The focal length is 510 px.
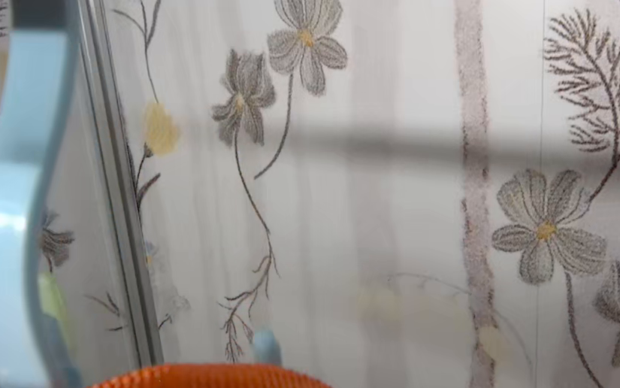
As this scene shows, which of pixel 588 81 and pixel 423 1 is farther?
pixel 423 1

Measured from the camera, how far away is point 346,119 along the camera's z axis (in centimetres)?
52.7

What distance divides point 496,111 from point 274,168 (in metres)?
0.272

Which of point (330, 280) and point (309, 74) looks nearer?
point (309, 74)

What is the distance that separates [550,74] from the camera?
0.393m

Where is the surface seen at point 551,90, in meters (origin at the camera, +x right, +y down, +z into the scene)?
(0.196, -0.078, 0.396)

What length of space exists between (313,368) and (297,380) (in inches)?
23.14

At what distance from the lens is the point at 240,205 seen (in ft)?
2.157

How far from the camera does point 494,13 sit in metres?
0.409

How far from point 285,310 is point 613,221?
397 millimetres

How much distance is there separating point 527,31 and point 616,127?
0.098 meters

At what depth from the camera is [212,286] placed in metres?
0.740

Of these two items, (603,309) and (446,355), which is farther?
(446,355)

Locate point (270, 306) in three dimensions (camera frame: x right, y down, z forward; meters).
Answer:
(-0.048, 0.136, 0.671)

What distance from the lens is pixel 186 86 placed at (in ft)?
2.192

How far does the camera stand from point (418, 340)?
53.7cm

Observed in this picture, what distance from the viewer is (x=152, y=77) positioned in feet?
2.322

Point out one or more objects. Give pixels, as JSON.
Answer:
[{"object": "blue hook", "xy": [11, 212]}]
